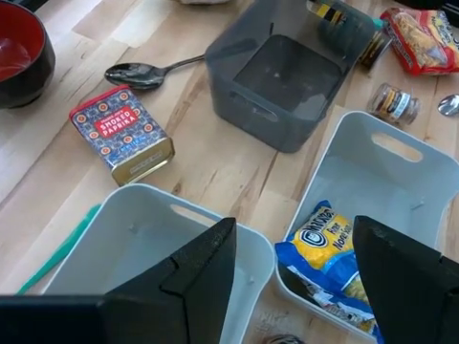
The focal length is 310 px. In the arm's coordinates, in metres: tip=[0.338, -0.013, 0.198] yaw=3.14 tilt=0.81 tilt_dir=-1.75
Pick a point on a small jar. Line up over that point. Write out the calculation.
Small jar: pixel (395, 101)
Spot straight below the gripper: (239, 288)
Offset right in the picture ≈ 0.186 m
Offset up in the picture ≈ 0.223 m
Picture right, in the arm's axes = (cos(yaw), sin(yaw)) = (cos(3.14), sin(3.14)) = (-1.000, 0.002)
Picture up, in the arm's axes = (-sin(yaw), cos(yaw)) = (-0.002, -1.000)
Move = offset right * picture right + offset up * picture up = 0.186 * (-1.000, 0.002) + 0.223 * (-0.002, -1.000) = (-0.186, -0.223) m
Target = tip + move = (0.338, -0.013) + (-0.186, -0.223) = (0.152, -0.236) m
Length of the move = sqrt((-0.186)^2 + (-0.223)^2) = 0.290 m
Lined up to begin with (within 0.02 m)? 0.290 >= 0.02, so no
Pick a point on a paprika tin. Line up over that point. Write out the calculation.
Paprika tin: pixel (120, 134)
Spot straight below the gripper: (239, 288)
Offset right in the picture ≈ -0.123 m
Offset up in the picture ≈ 0.134 m
Picture right, in the arm's axes = (cos(yaw), sin(yaw)) = (cos(3.14), sin(3.14)) = (-1.000, 0.002)
Picture up, in the arm's axes = (-sin(yaw), cos(yaw)) = (-0.002, -1.000)
Move = offset right * picture right + offset up * picture up = -0.123 * (-1.000, 0.002) + 0.134 * (-0.002, -1.000) = (0.123, -0.134) m
Target = tip + move = (0.338, -0.013) + (0.123, -0.134) = (0.461, -0.147) m
Length of the move = sqrt(0.123^2 + (-0.134)^2) = 0.182 m
Lined up to begin with (within 0.02 m)? 0.182 >= 0.02, so no
